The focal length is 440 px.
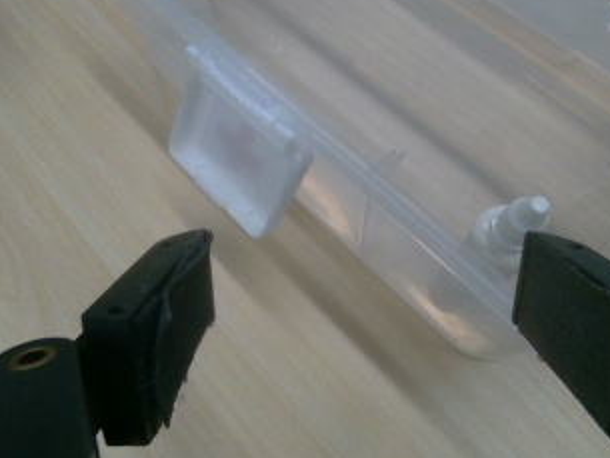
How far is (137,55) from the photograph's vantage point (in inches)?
11.75

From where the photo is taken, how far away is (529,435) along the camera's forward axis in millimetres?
206

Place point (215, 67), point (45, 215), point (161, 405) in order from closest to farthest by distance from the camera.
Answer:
point (161, 405) → point (215, 67) → point (45, 215)

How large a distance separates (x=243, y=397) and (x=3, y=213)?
180mm

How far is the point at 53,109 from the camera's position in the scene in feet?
0.939

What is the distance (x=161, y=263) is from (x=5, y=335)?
0.207 meters

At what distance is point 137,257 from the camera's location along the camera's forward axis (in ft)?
0.812

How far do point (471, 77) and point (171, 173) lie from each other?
0.666 ft

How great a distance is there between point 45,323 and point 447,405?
214mm

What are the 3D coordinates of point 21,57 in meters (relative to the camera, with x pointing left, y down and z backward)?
(0.194, -0.118, -0.302)

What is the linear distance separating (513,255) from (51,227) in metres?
0.248

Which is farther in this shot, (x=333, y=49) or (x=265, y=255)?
(x=333, y=49)

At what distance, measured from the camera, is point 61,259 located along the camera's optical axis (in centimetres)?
25.0

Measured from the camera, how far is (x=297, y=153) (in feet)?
0.546

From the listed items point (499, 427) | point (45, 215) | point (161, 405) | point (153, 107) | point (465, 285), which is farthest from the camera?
point (153, 107)

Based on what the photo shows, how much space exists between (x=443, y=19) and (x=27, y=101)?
287mm

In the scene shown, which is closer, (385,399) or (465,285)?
(465,285)

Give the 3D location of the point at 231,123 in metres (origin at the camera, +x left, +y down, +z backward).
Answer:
(0.032, -0.046, -0.191)

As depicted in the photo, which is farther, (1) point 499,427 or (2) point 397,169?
(2) point 397,169

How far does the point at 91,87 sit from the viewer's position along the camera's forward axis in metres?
0.291

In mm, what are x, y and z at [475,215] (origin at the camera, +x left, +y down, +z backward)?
(-99, -8, -248)

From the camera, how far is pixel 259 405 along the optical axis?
217 millimetres

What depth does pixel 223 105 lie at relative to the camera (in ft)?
0.617
